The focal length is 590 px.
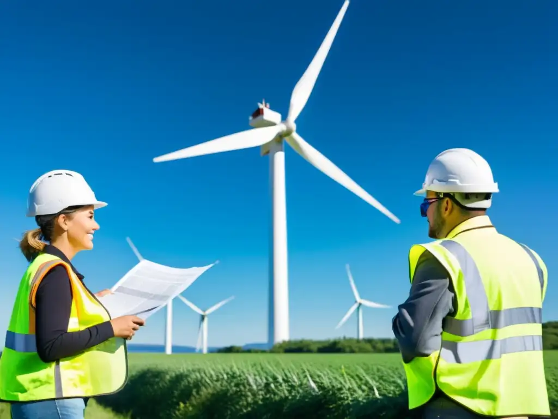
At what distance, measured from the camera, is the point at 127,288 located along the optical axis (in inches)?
151

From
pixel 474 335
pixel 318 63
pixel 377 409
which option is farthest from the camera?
pixel 318 63

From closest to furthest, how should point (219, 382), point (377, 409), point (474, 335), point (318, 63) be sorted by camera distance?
point (474, 335) → point (377, 409) → point (219, 382) → point (318, 63)

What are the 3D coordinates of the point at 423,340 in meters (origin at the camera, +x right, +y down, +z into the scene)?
(0.67, 0.60, 2.72)

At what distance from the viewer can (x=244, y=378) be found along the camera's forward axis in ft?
28.7

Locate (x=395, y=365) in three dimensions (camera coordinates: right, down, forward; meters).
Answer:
(1.58, 2.10, 7.97)

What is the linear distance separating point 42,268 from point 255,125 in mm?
28187

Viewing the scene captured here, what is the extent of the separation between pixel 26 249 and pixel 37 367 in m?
0.76

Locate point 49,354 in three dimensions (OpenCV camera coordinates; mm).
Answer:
(-1218, 772, 3137)

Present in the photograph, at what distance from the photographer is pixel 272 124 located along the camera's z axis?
101 feet

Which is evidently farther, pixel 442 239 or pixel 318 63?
pixel 318 63

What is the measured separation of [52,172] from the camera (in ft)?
12.2

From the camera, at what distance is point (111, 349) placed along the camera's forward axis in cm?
343

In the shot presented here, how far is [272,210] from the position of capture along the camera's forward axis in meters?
29.3

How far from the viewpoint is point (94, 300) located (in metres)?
3.41

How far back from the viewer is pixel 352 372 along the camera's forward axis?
747 centimetres

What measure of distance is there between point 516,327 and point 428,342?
510mm

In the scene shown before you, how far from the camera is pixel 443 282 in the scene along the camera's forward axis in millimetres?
2738

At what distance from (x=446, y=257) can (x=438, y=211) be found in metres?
0.56

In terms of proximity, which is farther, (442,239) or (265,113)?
(265,113)

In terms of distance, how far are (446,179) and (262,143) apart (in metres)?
24.9

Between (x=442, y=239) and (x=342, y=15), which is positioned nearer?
(x=442, y=239)

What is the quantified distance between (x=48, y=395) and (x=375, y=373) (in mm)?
4864
